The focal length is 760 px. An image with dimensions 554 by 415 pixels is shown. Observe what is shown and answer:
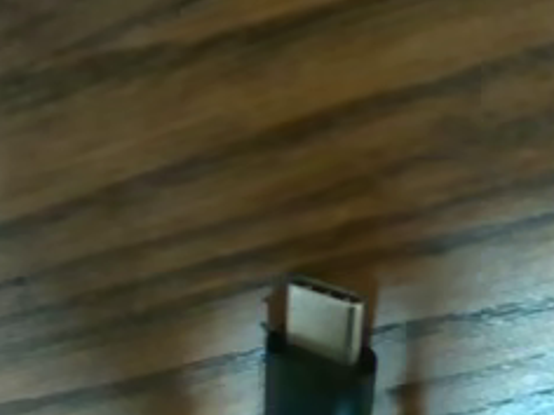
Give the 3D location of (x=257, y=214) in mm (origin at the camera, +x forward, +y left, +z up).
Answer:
(78, 2, -1)

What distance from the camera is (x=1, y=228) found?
0.262 feet

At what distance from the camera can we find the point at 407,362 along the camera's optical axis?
0.085 m

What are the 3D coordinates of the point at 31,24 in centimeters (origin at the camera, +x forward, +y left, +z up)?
(7.0, 2.2, 1.6)

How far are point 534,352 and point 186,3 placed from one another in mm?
53

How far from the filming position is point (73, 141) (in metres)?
0.075

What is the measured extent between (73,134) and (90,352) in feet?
0.086

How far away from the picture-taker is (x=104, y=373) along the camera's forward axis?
8.8 centimetres

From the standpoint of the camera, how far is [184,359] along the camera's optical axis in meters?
0.086

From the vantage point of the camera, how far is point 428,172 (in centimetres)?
7.5

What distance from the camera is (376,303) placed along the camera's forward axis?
3.22 inches

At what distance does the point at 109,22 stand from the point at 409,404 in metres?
0.053

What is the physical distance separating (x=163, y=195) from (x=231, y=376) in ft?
0.078

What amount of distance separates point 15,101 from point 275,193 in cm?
2.6

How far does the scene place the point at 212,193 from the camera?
0.077m

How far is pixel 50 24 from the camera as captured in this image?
0.230 feet

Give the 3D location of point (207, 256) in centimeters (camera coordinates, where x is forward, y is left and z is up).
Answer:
(8.0, 0.7, -0.5)
